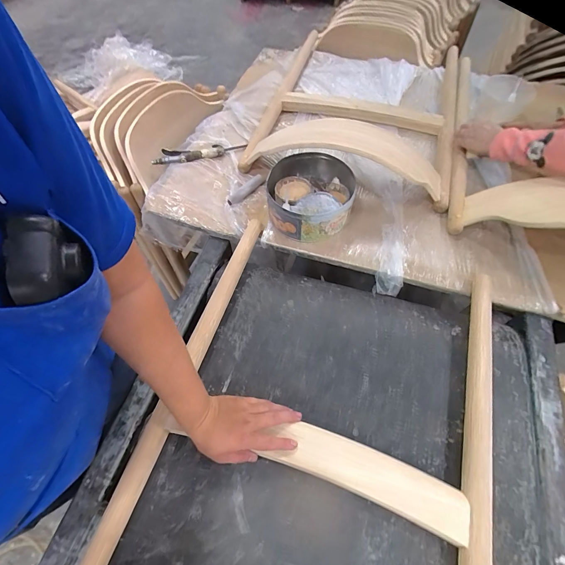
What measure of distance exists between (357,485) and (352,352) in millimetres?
207

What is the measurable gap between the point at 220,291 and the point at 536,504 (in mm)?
596

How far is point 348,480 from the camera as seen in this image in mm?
438

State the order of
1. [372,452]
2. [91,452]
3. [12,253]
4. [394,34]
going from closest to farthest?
[12,253]
[91,452]
[372,452]
[394,34]

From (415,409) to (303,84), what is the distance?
1.053 m

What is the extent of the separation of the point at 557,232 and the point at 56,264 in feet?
2.767

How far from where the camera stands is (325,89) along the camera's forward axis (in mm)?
1007

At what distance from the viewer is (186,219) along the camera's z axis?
2.371 ft

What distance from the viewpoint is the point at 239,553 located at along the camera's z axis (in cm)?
43.1

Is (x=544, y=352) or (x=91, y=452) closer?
(x=91, y=452)

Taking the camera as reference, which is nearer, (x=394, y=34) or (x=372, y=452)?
(x=372, y=452)

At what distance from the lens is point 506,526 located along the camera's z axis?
432 mm

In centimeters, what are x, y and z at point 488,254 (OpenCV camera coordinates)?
(43.8, -6.1, 64.4)

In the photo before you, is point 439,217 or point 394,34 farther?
point 394,34

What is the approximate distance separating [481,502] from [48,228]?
1.926 ft

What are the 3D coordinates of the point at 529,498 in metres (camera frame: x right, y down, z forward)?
(0.363, 0.317, 0.447)

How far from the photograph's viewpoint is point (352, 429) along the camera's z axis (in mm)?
503

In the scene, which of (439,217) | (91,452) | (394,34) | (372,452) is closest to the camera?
(91,452)

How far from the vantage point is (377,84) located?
992mm

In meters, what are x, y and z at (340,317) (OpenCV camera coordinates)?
(0.115, 0.068, 0.602)

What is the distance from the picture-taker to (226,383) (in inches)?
21.52

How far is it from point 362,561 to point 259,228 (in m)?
0.598

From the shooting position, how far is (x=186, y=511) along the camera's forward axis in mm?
456
